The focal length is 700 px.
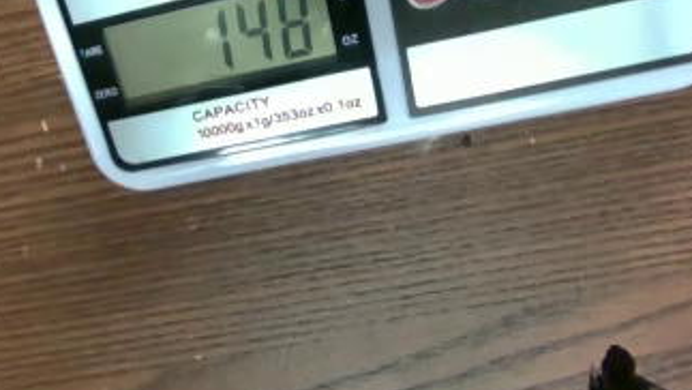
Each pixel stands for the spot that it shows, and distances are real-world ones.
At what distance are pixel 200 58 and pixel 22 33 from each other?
5.4cm

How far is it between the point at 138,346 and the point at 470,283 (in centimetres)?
9.8

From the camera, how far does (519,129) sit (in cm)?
18.4

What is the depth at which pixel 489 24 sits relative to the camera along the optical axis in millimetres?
159

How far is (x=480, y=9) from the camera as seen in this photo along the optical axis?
0.515 feet

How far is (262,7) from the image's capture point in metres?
0.154

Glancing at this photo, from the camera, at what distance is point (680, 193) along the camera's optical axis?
19.0cm

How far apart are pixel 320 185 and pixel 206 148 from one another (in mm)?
34

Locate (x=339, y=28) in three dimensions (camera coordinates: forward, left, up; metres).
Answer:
(0.158, 0.002, 0.038)

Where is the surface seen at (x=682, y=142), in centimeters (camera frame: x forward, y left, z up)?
(18.6, -8.4, 1.4)

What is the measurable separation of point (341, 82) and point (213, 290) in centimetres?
7.4

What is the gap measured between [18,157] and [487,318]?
139 millimetres

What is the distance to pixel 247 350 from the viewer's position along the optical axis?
20.5 cm

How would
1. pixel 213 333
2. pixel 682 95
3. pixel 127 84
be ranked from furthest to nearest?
pixel 213 333 → pixel 682 95 → pixel 127 84

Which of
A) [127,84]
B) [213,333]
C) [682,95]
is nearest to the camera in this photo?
[127,84]

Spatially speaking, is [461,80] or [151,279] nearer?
[461,80]

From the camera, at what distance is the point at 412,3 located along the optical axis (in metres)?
0.156

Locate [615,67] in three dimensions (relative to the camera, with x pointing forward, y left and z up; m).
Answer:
(0.164, -0.061, 0.029)

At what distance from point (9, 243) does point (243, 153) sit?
0.080 metres

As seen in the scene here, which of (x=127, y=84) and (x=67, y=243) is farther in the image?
(x=67, y=243)

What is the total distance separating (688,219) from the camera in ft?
0.632

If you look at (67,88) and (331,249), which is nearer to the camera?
(67,88)

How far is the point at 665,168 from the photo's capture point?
0.617ft
